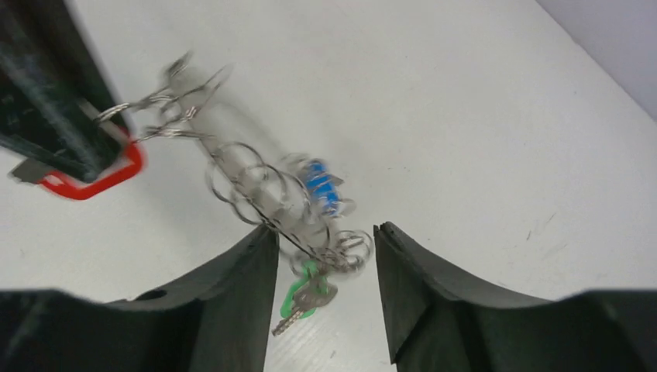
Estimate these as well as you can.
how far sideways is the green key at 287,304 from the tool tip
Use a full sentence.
The arm's lateral step to align the jaws with the green key at 287,304 is 3.8 centimetres to the left.
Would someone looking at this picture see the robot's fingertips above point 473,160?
No.
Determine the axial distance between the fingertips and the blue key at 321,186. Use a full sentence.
Measured along the approach axis, the fingertips are short of the blue key at 321,186 by 14.1 centimetres.
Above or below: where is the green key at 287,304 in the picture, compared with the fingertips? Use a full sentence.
The green key at 287,304 appears below the fingertips in the picture.
